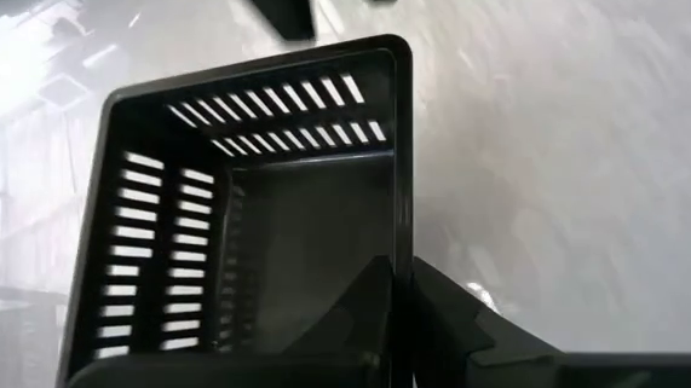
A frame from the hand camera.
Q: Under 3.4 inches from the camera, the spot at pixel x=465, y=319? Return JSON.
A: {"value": true}
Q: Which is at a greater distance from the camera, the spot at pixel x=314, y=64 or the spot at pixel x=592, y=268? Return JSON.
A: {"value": "spot at pixel x=592, y=268"}
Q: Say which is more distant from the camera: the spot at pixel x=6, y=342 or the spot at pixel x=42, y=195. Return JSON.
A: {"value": "spot at pixel x=42, y=195"}
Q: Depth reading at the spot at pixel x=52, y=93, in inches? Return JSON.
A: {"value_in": 11.3}
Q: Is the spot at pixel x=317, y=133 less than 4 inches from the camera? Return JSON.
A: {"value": false}
